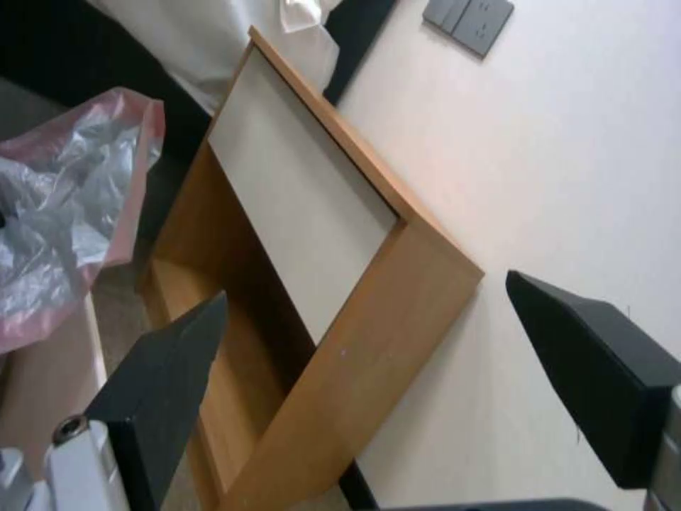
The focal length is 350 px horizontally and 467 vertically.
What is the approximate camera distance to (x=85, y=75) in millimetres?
534

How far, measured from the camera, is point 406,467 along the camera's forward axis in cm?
64.9

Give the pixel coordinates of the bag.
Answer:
[64, 192]

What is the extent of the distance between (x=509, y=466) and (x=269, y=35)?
70.8 centimetres

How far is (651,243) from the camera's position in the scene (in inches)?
19.02

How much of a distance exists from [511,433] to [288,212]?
439 millimetres

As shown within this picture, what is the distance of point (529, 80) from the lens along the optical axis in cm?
62.0

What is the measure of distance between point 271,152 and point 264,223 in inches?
3.09

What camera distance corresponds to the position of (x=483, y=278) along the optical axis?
617 millimetres

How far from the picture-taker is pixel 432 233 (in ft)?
1.337

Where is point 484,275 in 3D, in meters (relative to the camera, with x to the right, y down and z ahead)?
(0.252, 0.026, 0.610)

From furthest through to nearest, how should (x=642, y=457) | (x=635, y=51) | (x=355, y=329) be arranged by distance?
(x=635, y=51), (x=355, y=329), (x=642, y=457)

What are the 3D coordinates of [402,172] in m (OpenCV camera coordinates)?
(0.132, -0.136, 0.747)

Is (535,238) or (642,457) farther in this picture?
(535,238)

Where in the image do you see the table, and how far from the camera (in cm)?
[297,213], 45.5 cm

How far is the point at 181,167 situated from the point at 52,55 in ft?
0.853

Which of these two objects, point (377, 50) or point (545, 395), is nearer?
point (545, 395)

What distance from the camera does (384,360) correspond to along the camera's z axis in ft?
1.752

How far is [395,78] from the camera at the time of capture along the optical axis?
2.588 feet
